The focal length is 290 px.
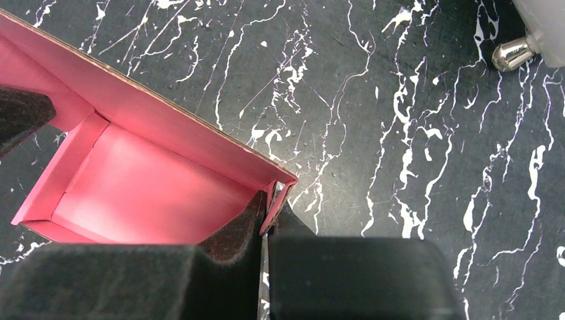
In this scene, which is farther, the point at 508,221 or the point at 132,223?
the point at 508,221

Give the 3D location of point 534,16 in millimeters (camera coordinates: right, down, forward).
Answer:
(192, -112, 219)

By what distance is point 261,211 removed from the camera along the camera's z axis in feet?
0.363

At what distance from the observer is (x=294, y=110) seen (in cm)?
23.1

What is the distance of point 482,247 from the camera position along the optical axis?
0.247 m

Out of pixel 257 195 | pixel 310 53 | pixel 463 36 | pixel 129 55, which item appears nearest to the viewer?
pixel 257 195

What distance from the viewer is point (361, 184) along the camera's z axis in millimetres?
234

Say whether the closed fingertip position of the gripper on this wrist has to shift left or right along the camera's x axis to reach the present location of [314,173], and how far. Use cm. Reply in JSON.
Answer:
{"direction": "right", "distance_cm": 3.2}

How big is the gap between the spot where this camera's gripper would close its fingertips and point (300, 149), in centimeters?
8.6

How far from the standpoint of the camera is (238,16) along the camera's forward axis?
231 mm

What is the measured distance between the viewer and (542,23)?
0.694 ft

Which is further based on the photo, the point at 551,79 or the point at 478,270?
the point at 551,79

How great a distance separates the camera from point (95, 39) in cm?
21.1

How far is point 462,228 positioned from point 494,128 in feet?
0.321

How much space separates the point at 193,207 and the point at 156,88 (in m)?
0.093

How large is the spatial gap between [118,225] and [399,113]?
0.756 feet

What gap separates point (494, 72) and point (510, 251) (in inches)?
6.43

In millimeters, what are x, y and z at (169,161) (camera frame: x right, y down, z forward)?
(-78, -1, 199)

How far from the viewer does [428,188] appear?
244 millimetres

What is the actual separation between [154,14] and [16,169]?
146 mm

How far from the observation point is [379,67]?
9.77 inches

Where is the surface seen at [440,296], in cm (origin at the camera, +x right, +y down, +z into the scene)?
(1.6, 1.4, 3.0)

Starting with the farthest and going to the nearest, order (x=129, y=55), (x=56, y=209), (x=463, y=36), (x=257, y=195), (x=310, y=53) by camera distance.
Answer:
1. (x=463, y=36)
2. (x=310, y=53)
3. (x=129, y=55)
4. (x=56, y=209)
5. (x=257, y=195)

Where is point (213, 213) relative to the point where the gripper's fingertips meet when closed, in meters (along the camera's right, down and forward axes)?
(-0.041, 0.017, 0.052)

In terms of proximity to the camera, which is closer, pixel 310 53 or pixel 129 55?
pixel 129 55

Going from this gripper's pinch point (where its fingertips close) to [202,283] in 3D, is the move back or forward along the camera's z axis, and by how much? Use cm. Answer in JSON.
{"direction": "back", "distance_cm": 10.9}

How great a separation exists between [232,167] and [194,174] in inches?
2.26
